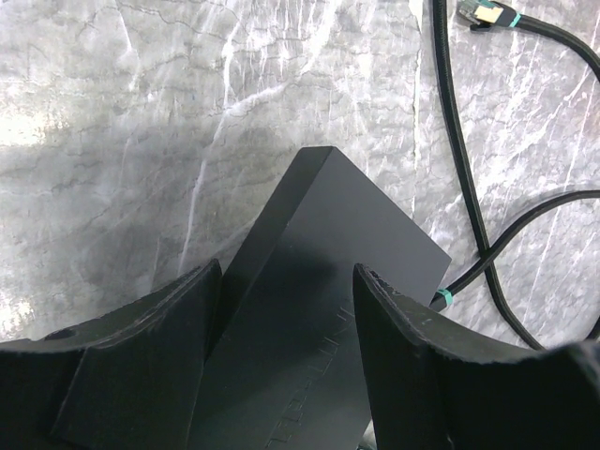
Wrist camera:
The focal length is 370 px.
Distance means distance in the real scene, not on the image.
Euclidean the point at (x=354, y=370)–the point at (x=530, y=268): 20.5cm
excess range of the point at (x=232, y=211) relative to the point at (x=127, y=91): 2.7cm
measured depth of the point at (x=252, y=378): 14.0cm
